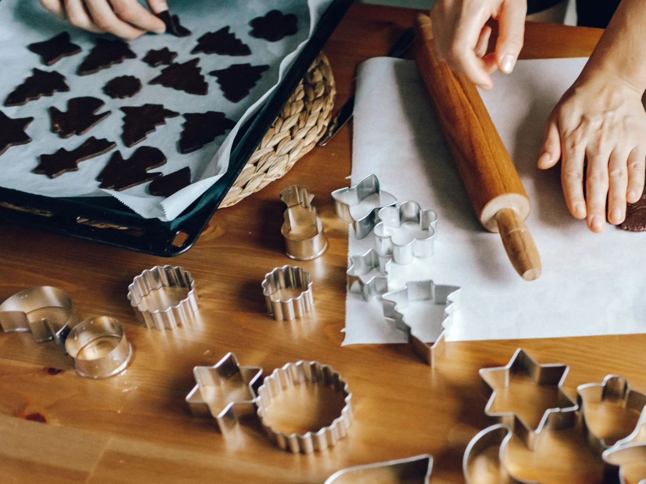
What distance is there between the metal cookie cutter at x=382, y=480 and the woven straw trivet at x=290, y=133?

31.4 cm

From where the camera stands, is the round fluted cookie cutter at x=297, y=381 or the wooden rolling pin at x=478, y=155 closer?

the round fluted cookie cutter

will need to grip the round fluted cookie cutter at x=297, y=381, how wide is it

5.9 cm

